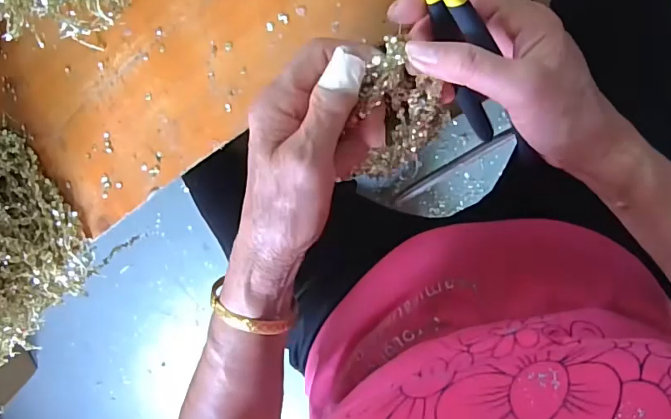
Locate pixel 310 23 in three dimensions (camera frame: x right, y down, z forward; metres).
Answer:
(-0.017, -0.119, 0.314)

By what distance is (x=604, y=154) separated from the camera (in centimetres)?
22.1

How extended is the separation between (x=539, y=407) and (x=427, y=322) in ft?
0.45

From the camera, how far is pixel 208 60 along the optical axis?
33.2 cm

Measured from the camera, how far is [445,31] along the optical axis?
0.814ft

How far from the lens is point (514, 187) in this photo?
48.3cm

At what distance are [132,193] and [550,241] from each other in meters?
0.31

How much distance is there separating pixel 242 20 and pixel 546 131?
0.21 m

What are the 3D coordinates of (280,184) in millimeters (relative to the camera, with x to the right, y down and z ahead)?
(-26, -12, 243)

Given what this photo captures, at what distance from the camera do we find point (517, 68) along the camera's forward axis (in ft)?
0.69

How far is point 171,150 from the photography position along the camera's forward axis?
35.6 centimetres

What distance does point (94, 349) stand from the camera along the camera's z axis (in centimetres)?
118.4

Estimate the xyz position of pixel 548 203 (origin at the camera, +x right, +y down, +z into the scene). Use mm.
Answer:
(209, -7, 477)

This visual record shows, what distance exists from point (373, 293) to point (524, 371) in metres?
0.18

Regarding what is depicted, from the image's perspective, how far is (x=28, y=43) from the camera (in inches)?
13.58

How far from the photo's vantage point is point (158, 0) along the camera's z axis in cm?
32.2
